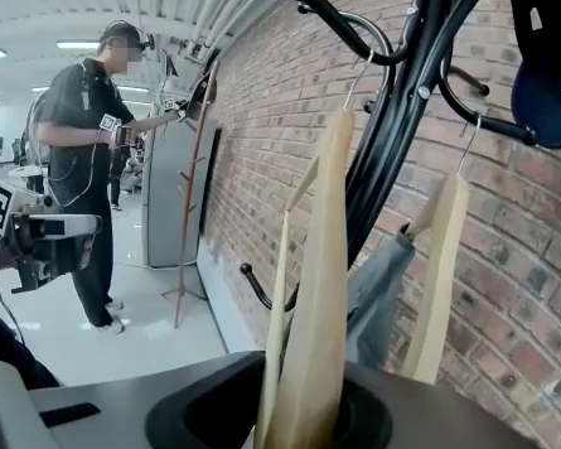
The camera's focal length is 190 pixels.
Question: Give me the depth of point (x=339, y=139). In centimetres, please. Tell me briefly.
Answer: The z-distance from the camera to point (x=339, y=139) is 13.2 cm.

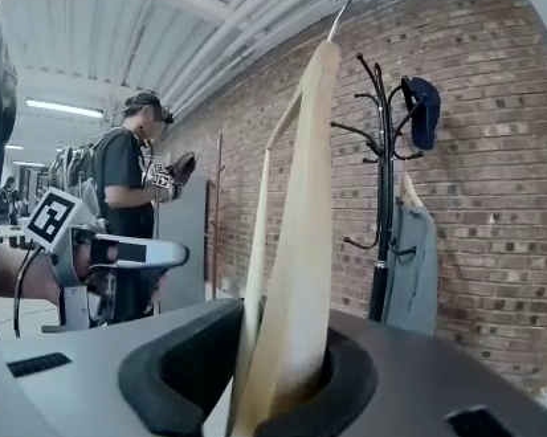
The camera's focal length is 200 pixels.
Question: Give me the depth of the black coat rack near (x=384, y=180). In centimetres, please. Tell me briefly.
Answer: The z-distance from the camera to the black coat rack near (x=384, y=180) is 65.8 cm.

